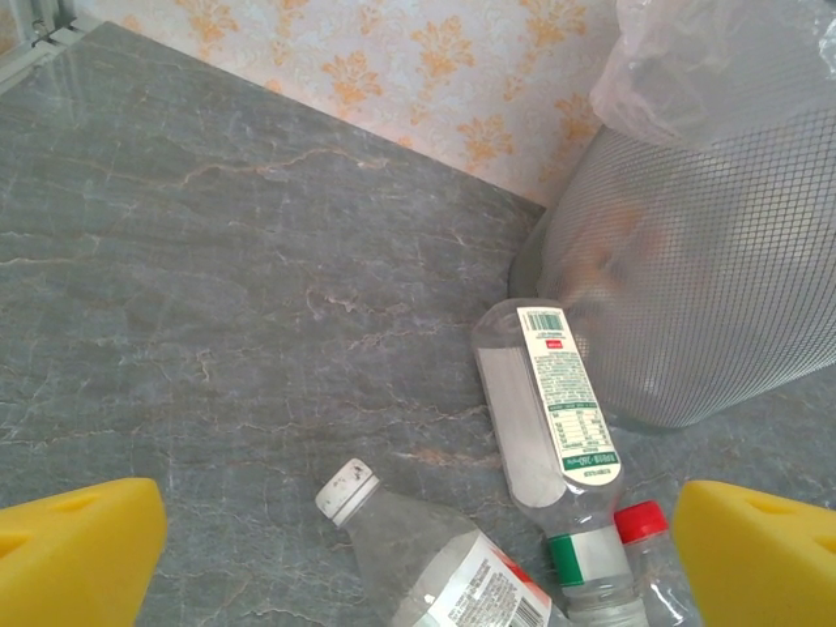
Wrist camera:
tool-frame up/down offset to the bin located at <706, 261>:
1 in down
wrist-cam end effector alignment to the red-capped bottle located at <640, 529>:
5 in to the right, then 7 in down
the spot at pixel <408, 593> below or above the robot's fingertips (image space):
below
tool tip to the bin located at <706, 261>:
10 in
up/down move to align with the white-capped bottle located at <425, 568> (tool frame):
5 in down
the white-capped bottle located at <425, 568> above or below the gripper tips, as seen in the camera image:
below
